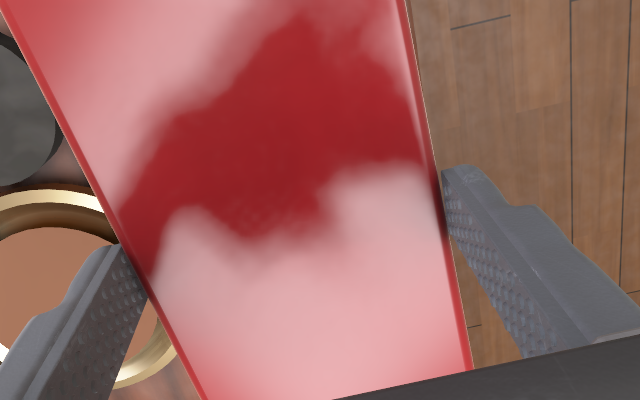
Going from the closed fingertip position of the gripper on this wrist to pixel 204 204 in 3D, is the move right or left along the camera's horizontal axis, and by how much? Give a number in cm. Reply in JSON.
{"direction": "left", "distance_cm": 2.2}

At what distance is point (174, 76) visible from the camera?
12.4 cm

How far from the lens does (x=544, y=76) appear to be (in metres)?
1.184

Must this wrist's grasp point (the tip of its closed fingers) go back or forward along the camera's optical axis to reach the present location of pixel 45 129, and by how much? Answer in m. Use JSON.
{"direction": "forward", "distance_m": 0.231}

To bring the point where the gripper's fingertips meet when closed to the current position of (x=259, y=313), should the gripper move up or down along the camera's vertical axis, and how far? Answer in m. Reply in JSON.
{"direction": "down", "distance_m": 0.023}

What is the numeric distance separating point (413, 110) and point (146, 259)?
0.271ft

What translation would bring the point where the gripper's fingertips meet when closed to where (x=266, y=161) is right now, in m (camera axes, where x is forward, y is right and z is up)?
(-0.017, -0.005, 0.020)

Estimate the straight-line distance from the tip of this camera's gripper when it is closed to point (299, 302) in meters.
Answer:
0.020

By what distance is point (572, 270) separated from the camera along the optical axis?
0.310 feet

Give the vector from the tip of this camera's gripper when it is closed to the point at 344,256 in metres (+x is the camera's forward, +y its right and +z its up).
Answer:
(-0.003, 0.016, -0.006)

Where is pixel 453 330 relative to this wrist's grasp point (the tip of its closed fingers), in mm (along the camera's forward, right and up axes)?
(11, 51, -30)

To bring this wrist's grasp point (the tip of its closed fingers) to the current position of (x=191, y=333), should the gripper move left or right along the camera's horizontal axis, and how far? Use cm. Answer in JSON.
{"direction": "left", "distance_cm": 2.9}

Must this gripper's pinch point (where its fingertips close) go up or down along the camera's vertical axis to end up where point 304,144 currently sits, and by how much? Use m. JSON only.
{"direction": "up", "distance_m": 0.024}

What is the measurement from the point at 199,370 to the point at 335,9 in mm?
114

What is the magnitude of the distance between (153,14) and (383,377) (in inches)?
4.96

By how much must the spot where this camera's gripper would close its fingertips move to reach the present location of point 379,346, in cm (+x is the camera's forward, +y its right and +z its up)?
(1.2, 2.8, -3.6)

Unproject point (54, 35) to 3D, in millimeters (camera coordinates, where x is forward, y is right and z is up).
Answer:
(119, -60, 37)

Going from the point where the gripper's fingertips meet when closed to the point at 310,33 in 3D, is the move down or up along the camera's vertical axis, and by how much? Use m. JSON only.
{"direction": "up", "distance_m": 0.049}

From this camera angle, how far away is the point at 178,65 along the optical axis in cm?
12.3

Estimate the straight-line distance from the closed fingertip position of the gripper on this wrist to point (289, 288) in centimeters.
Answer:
1.5
